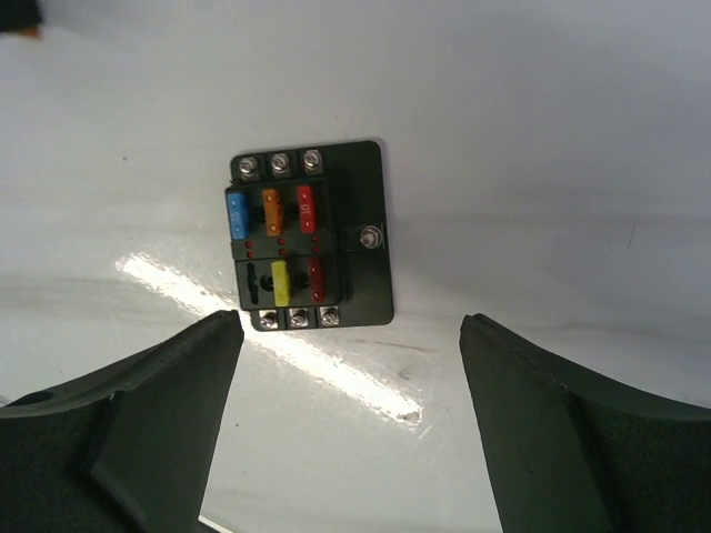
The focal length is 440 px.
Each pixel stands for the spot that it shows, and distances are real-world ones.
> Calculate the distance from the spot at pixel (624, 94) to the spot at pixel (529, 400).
0.152 meters.
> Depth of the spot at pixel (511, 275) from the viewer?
0.199 meters.
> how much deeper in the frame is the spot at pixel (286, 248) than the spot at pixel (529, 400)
0.094 meters.
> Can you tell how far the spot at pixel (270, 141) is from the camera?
0.201 meters.
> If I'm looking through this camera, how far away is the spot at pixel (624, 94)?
0.180 meters.
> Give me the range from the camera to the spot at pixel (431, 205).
0.198 meters.
